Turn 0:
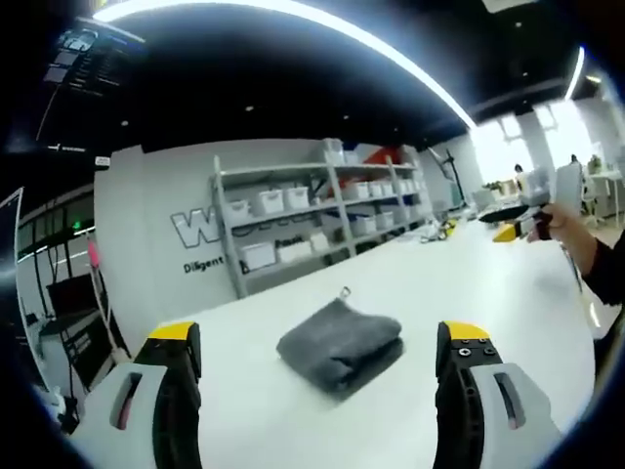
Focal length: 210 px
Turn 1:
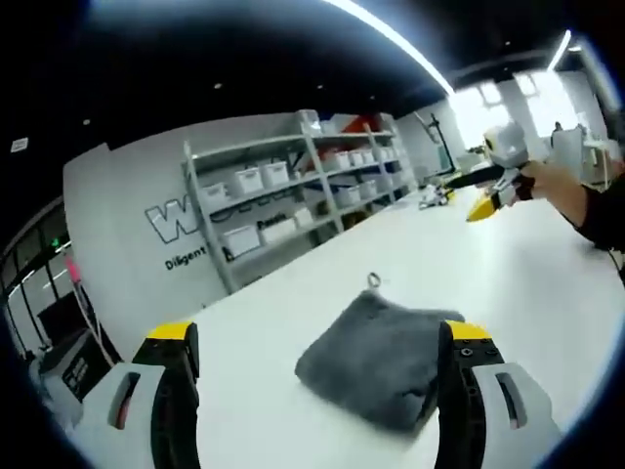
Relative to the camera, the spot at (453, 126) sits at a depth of 4.18 m.
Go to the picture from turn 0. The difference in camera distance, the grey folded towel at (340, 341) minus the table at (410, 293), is -0.23 m.
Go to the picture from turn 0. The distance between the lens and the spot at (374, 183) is 3.32 m.
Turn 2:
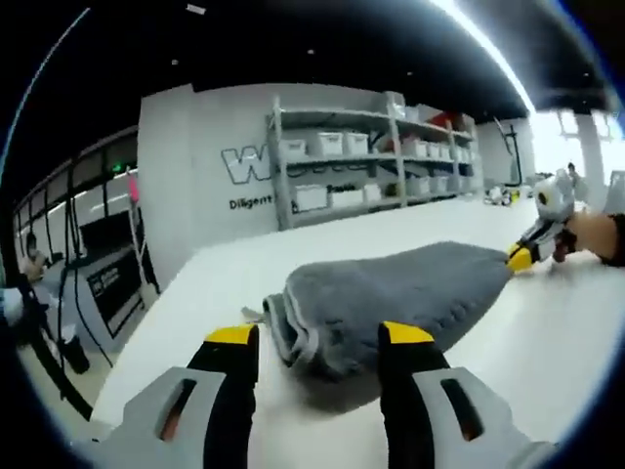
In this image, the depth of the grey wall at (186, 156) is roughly 1.93 m.
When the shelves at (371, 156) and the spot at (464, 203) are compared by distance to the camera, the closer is the spot at (464, 203).
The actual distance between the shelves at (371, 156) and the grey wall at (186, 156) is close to 2.15 m.
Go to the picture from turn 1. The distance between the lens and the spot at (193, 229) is 2.13 m.
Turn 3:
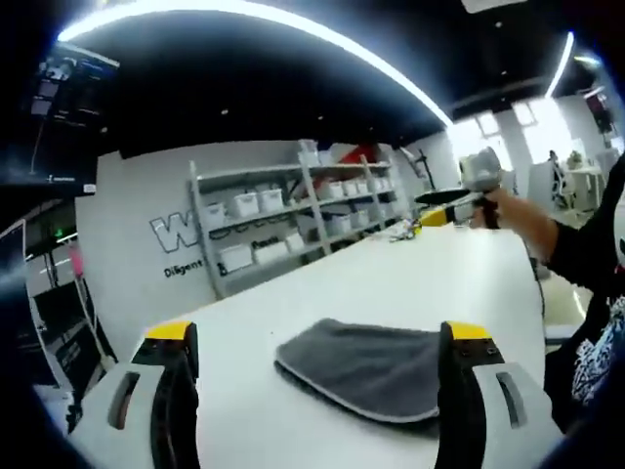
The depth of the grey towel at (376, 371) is 0.24 m.
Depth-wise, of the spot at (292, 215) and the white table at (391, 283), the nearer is the white table at (391, 283).
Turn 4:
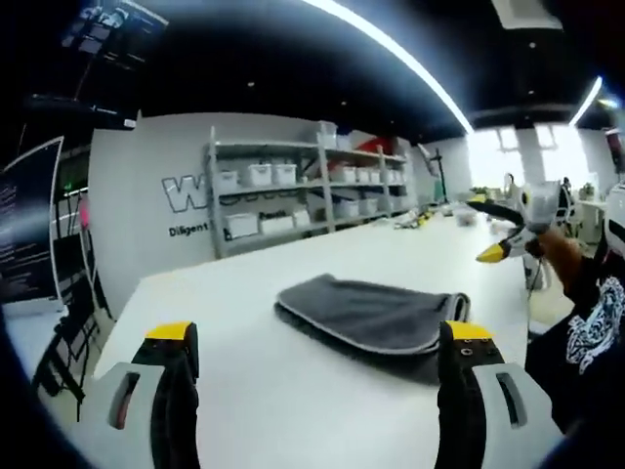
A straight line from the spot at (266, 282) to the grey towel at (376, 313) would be 0.38 m long.
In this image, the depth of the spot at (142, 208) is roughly 1.84 m.
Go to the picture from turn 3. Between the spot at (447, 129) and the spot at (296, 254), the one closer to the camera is the spot at (296, 254).
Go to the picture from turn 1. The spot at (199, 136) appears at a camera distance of 2.23 m.
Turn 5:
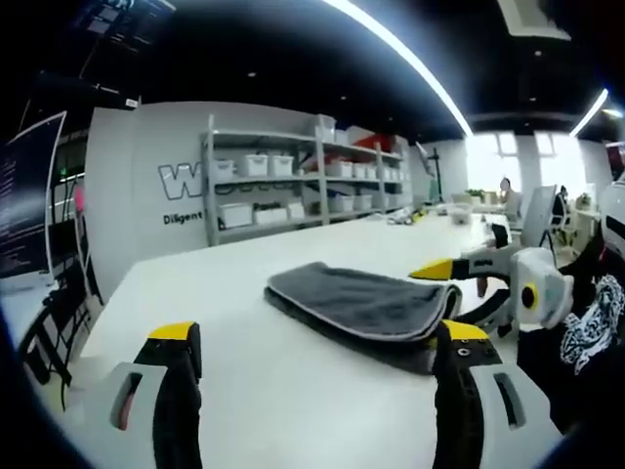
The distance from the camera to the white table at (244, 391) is 0.17 m.
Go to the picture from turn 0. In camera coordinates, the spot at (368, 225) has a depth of 3.20 m.
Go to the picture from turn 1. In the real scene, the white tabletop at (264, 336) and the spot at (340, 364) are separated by 0.27 m, point to point.
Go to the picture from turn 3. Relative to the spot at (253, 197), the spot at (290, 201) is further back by 0.67 m.
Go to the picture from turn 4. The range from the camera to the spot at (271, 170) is 2.37 m.
